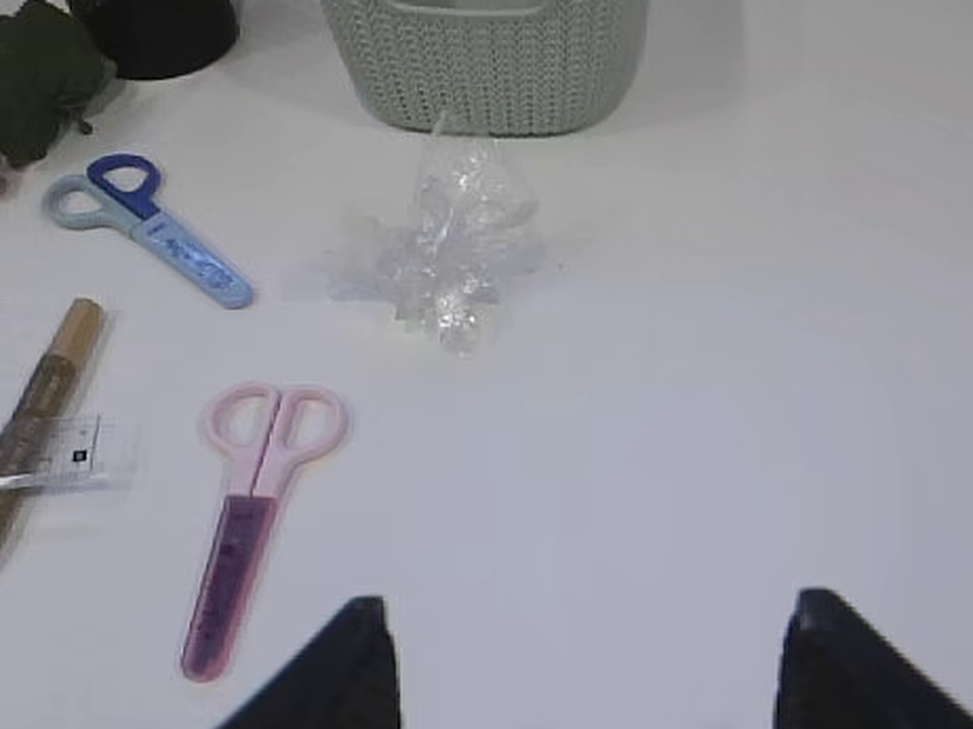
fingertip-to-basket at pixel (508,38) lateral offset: Left by 3 centimeters
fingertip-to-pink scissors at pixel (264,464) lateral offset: Left by 12 centimeters
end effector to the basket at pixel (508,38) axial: 39 centimeters
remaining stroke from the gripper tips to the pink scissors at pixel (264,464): 25 centimeters
